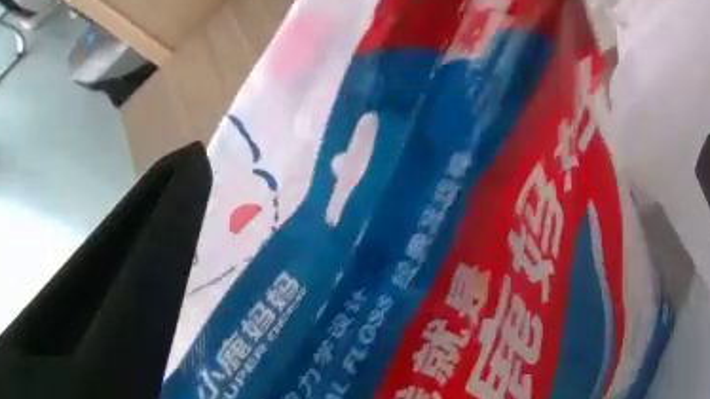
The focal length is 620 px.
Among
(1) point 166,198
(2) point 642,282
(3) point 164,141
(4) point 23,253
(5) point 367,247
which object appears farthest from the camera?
(4) point 23,253

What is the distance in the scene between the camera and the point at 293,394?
137 millimetres

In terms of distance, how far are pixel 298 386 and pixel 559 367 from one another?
73 mm

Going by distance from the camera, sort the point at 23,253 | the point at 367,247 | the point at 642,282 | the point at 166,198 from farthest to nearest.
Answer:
the point at 23,253 → the point at 642,282 → the point at 367,247 → the point at 166,198

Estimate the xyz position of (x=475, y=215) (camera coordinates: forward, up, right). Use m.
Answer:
(0.141, -0.004, 0.028)

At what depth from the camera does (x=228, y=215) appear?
0.608 feet

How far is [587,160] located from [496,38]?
0.043 meters

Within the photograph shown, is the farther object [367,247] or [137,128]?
[137,128]

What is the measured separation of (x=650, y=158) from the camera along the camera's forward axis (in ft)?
0.749

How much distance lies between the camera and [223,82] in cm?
48.5

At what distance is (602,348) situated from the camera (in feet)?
0.569

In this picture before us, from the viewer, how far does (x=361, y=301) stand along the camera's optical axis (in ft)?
0.447

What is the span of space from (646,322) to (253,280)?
135 mm

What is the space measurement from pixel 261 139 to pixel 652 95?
0.148 m

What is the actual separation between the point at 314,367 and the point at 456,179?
5.2cm

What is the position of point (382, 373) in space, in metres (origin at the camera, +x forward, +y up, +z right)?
(0.139, -0.039, 0.007)

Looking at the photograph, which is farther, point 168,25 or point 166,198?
point 168,25

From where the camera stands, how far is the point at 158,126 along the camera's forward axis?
0.512m

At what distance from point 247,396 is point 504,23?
0.102 metres

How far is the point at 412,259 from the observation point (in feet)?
0.451

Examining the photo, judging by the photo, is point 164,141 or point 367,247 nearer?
point 367,247

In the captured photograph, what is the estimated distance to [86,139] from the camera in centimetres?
202.6

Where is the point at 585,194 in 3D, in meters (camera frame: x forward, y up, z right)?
(0.160, 0.001, 0.062)
